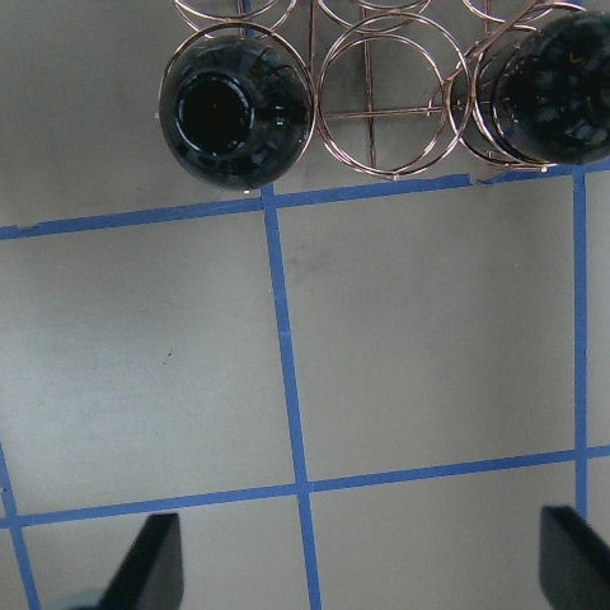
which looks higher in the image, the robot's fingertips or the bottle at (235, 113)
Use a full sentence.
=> The bottle at (235, 113) is higher in the image.
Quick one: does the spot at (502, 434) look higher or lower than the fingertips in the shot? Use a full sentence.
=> In the shot, the spot at (502, 434) appears higher than the fingertips.
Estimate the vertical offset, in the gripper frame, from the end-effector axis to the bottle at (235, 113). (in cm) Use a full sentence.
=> In the wrist view, the vertical jog that puts the tool tip in line with the bottle at (235, 113) is 11.7 cm up.
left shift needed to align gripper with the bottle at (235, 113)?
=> yes
